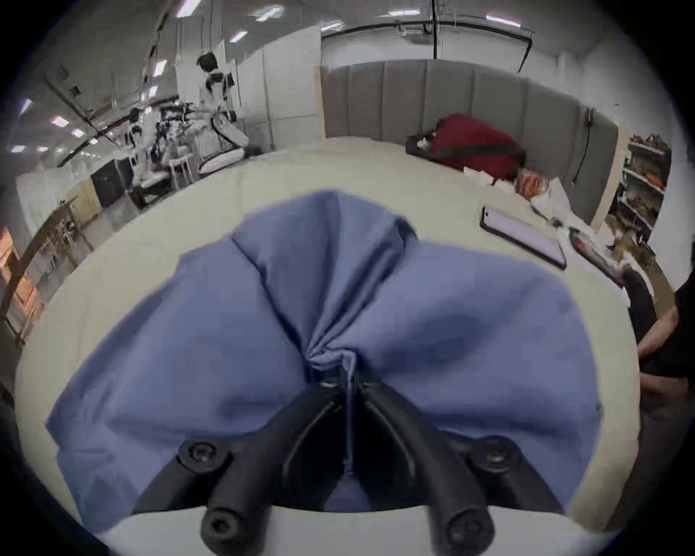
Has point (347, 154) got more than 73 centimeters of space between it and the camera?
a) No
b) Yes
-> a
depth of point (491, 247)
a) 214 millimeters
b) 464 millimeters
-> a
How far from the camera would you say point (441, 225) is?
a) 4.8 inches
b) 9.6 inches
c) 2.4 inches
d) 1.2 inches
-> b
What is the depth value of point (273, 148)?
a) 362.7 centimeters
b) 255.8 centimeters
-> b
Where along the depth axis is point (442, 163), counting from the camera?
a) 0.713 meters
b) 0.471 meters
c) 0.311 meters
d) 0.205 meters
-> b
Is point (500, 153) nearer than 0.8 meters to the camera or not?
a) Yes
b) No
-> a
